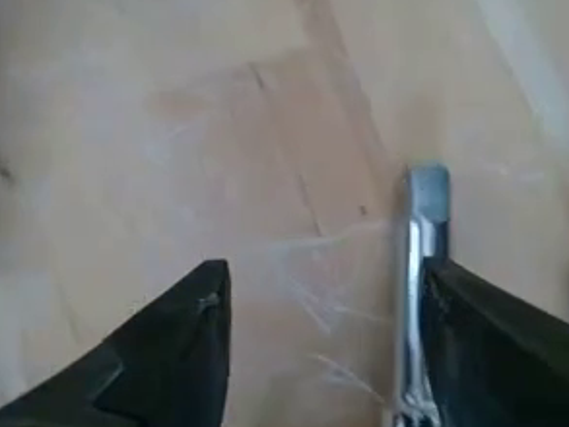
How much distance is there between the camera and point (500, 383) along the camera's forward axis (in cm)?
8.0

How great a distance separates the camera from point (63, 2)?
147 mm

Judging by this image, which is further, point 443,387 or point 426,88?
point 426,88

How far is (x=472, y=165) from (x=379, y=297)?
0.038m

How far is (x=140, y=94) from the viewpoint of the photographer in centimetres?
14.4

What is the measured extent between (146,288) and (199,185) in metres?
0.025

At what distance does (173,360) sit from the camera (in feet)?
0.224

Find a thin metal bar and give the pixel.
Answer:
[412,309]

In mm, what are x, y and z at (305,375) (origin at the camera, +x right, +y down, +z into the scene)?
(4, 34, 134)

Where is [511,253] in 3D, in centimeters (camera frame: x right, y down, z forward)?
(5.1, 0.9, 14.4)

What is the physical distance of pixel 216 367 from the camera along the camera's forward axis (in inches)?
3.47

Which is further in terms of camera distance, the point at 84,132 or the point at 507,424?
the point at 84,132

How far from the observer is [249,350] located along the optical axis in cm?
13.4

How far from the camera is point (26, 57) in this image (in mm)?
143

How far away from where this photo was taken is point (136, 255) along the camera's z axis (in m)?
0.136

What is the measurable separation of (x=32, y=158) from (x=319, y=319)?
0.239 ft

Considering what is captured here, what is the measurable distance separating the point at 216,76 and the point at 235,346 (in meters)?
0.062

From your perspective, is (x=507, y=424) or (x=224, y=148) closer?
(x=507, y=424)
